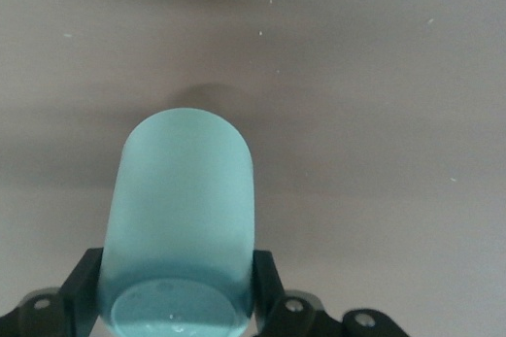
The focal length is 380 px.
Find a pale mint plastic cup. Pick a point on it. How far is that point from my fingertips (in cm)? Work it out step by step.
Where the fingertips would meet: at (181, 268), depth ≈ 16.4 cm
Pale mint plastic cup: at (175, 285), depth ≈ 11.7 cm
Forward = object depth - fingertip depth = 11.7 - 16.4 = -4.7 cm
Right of the fingertips ≈ 0.1 cm
Down from the fingertips ≈ -1.2 cm
Distance = sqrt(forward^2 + right^2 + down^2) = sqrt((-4.7)^2 + 0.1^2 + (-1.2)^2) = 4.9 cm
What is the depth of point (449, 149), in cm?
24.3
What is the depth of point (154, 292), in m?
0.119
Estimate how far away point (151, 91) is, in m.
0.229
